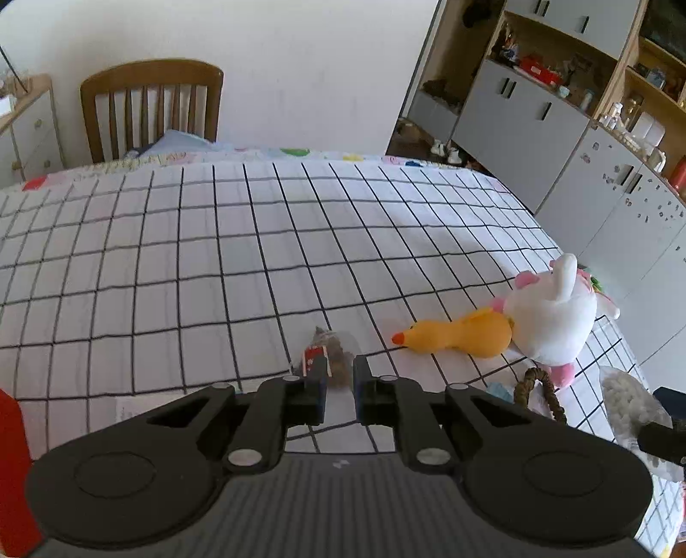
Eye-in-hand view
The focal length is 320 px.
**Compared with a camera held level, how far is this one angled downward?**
47°

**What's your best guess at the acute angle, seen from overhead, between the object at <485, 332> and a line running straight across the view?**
2°

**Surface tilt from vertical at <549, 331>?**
18°

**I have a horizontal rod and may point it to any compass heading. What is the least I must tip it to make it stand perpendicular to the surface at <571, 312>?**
41°

